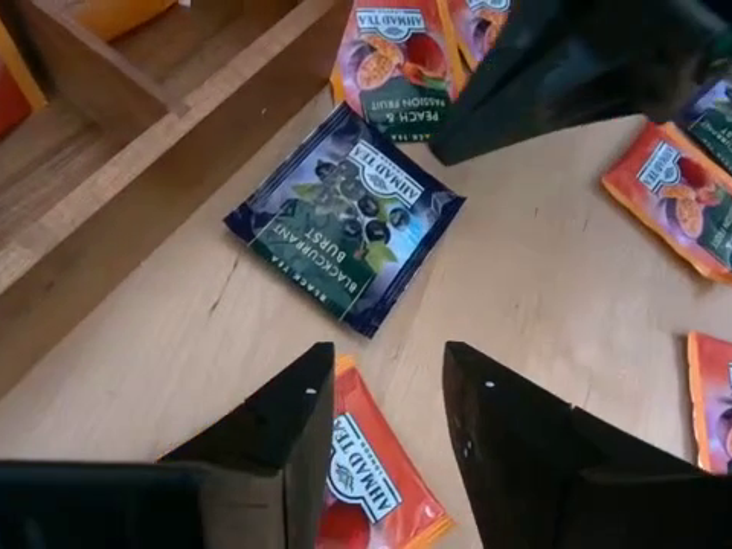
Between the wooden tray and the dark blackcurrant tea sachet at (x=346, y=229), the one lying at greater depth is the dark blackcurrant tea sachet.
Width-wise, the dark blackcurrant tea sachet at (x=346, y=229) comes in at 6.4 cm.
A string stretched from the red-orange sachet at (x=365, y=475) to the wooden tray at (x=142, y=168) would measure 11.0 cm.
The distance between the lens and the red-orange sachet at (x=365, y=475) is 15.3 cm.
